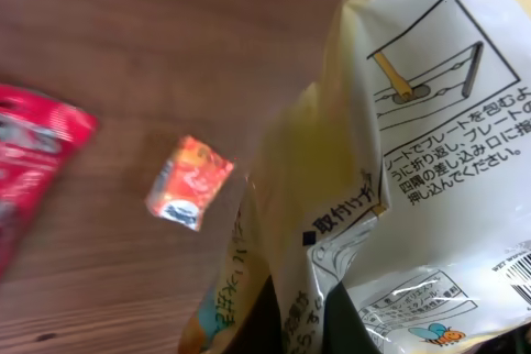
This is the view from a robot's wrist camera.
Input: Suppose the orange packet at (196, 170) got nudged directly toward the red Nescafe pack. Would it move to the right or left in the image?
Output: Left.
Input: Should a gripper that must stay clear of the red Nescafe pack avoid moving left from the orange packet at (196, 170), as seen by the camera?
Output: Yes.
